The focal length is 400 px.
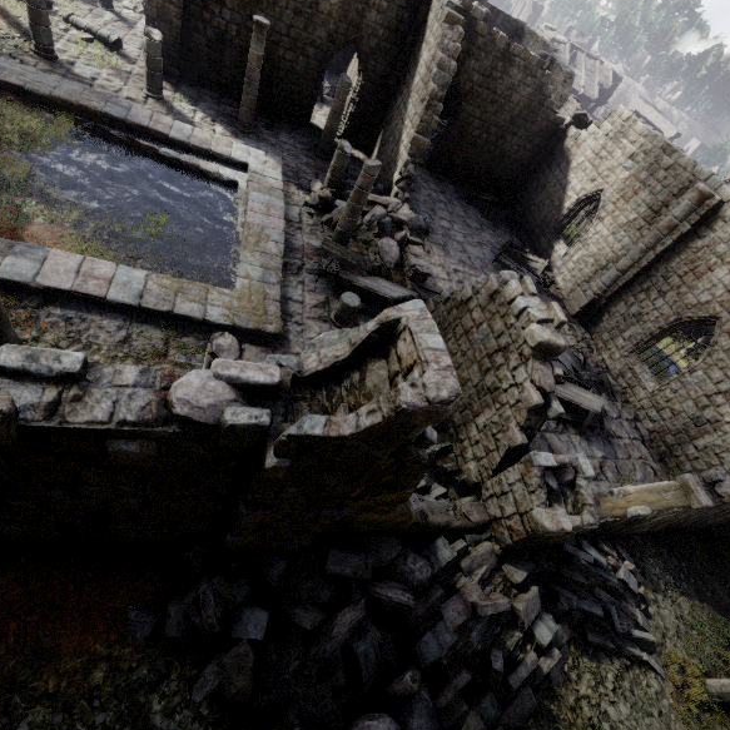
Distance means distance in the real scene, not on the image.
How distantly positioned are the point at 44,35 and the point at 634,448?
25304mm

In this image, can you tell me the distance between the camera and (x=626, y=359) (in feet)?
54.0

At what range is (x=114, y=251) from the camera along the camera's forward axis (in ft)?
35.0

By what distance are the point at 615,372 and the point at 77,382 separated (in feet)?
61.4

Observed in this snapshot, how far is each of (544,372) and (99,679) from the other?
9.02 m

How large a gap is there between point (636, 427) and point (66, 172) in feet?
69.2

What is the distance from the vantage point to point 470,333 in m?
10.8

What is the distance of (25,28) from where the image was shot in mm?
15046

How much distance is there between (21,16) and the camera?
1531 centimetres

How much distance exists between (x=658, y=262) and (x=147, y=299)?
18269 mm

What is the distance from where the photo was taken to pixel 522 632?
25.5 ft

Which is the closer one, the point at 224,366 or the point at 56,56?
the point at 224,366

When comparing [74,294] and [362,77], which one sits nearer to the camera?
[74,294]

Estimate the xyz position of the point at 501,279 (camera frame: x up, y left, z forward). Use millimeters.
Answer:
(2121, -3409, 9917)

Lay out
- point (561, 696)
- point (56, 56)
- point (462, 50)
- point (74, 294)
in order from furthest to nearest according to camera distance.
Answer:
point (462, 50) > point (56, 56) > point (74, 294) > point (561, 696)

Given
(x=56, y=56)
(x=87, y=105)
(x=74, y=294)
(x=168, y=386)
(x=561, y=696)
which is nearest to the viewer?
(x=168, y=386)

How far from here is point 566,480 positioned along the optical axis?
816cm

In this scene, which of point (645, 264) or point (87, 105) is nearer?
point (87, 105)

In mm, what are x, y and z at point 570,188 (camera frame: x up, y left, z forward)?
(9118, -10622, 20448)

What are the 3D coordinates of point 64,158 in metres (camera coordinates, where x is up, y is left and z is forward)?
(6.25, 9.09, 12.25)

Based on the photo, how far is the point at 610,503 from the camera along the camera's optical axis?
9935 mm

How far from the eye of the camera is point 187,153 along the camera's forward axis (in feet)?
48.2

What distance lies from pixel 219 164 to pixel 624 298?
1735cm
